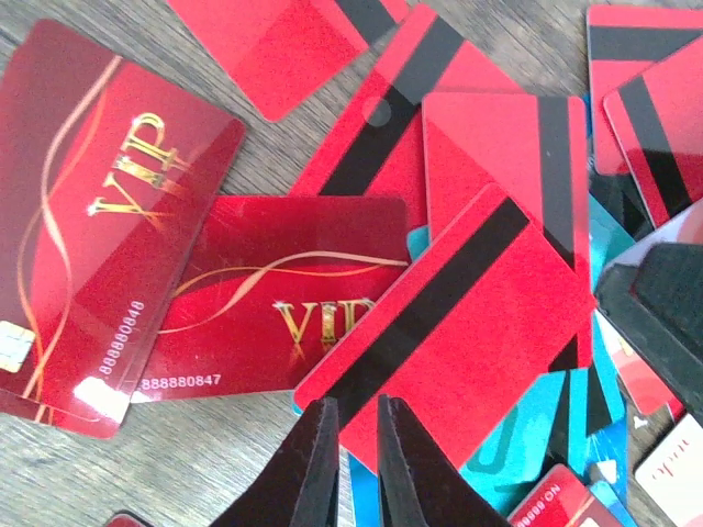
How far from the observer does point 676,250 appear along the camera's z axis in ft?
0.340

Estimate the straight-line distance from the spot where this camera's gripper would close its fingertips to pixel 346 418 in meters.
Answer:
0.026

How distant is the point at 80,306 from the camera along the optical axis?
0.351ft

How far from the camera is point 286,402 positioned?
123mm

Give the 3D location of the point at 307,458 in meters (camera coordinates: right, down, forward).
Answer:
(-0.007, 0.029, 0.065)

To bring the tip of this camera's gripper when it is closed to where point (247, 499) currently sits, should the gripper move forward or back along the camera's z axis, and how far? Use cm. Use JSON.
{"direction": "back", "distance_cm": 4.0}

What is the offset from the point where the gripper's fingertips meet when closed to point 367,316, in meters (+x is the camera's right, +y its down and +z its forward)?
(0.003, -0.021, 0.026)

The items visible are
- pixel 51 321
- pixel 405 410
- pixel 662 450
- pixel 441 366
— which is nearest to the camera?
pixel 405 410

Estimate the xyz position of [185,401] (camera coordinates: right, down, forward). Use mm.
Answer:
(-47, 37, 117)

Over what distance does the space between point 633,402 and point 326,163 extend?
0.136 meters

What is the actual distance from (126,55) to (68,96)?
0.018m

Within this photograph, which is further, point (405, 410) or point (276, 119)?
point (276, 119)

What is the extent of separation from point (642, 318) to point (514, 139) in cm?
7.0

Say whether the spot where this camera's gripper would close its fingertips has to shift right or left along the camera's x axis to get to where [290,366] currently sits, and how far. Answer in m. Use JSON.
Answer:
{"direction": "left", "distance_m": 0.019}

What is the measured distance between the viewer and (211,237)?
0.114 meters

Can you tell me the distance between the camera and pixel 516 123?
12.8cm

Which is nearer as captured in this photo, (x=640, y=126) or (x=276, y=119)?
(x=276, y=119)

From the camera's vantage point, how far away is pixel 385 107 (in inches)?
4.88

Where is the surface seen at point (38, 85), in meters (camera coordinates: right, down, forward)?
(-0.077, -0.044, 0.103)

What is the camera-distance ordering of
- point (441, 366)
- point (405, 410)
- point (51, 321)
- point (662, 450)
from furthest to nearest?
point (662, 450)
point (441, 366)
point (51, 321)
point (405, 410)

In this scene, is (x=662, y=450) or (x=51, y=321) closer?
(x=51, y=321)

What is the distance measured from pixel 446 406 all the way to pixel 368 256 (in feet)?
0.165

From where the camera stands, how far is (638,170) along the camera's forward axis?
0.143m

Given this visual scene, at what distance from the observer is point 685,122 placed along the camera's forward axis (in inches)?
5.76

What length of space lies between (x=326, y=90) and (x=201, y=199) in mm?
46

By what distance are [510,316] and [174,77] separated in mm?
116

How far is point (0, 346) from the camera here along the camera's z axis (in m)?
0.104
